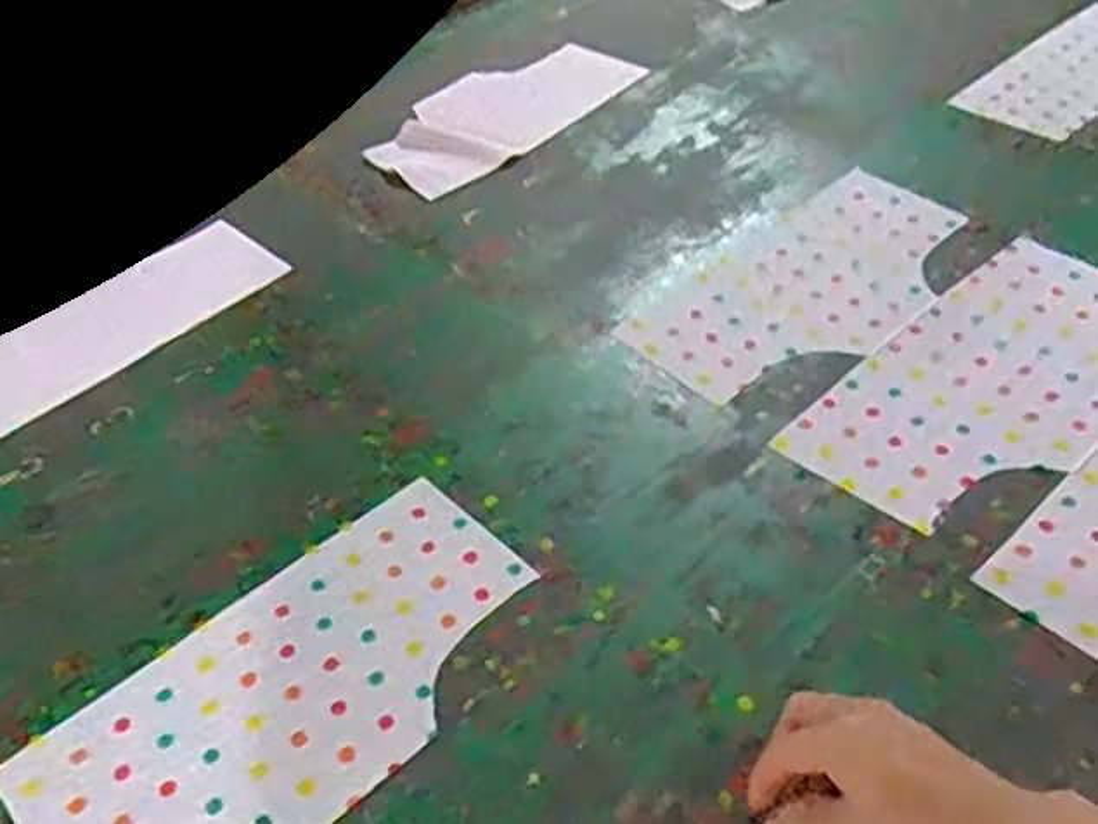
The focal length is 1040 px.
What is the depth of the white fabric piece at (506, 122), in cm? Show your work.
Edges: (386, 173), (607, 54)
Real span ≈ 27.0 cm
Span in pixels = √((607 - 386)² + (173 - 54)²) = 251 px
Distance = focal length · real span / span in pixels = 1040 · 27.0 / 251 = 111.9 cm
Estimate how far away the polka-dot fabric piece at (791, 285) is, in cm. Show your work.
Edges: (662, 369), (959, 212)
Real span ≈ 28.4 cm
Span in pixels = √((959 - 662)² + (369 - 212)²) = 336 px
Distance = focal length · real span / span in pixels = 1040 · 28.4 / 336 = 87.9 cm
